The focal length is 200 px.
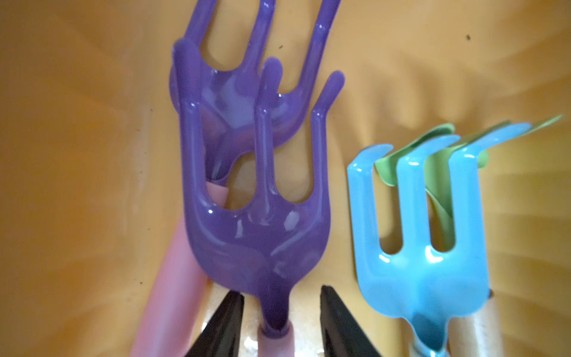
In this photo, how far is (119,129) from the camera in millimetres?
99

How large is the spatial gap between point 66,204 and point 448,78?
0.208m

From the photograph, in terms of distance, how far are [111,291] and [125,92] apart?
0.093 metres

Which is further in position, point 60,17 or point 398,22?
point 398,22

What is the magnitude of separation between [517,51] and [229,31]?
159 millimetres

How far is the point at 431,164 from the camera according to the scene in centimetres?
10.8

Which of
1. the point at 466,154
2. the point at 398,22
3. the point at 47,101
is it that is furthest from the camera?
the point at 398,22

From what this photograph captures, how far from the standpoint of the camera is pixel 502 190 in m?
0.113

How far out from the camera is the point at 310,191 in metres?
0.112

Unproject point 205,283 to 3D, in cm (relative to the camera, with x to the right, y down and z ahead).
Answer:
(-3.5, 4.4, 9.3)

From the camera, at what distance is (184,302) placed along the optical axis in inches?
3.44

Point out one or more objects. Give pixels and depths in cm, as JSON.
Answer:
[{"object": "purple hand rake", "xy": [257, 242], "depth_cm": 8.2}, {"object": "light blue rake", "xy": [417, 269], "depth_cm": 10.7}]

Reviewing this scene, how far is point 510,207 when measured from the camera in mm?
111

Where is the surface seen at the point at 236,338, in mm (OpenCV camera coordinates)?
(-18, 60, 82)

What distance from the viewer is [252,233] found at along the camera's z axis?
8.1cm

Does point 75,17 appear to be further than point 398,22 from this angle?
No

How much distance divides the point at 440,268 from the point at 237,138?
0.399 ft

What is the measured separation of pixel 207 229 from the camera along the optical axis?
0.078m
